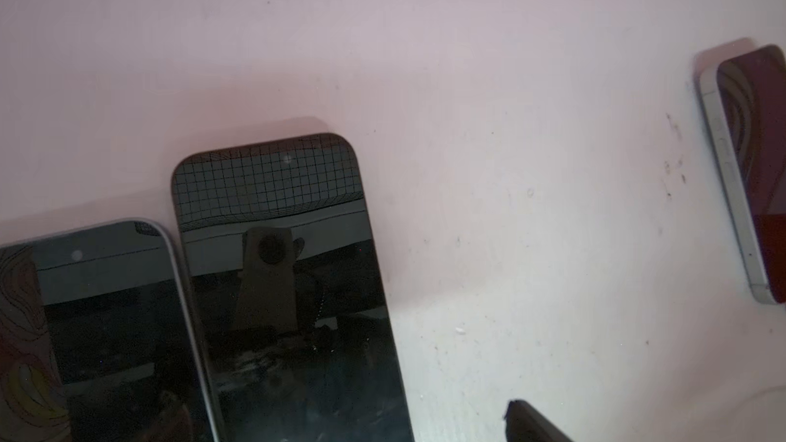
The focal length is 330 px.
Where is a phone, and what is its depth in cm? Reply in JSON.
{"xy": [292, 323], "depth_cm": 12.8}
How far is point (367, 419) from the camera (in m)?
0.134
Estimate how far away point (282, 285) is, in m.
0.128
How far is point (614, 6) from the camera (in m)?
0.193
